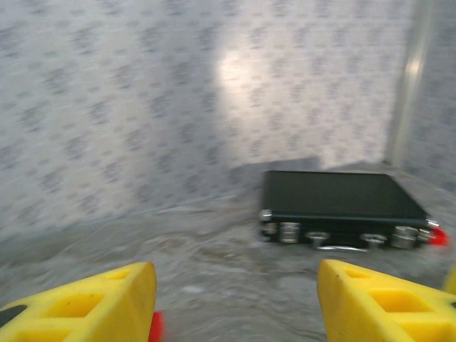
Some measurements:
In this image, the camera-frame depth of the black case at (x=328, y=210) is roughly five hundred millimetres.
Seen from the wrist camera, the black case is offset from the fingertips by one hundred sixty-nine millimetres right.
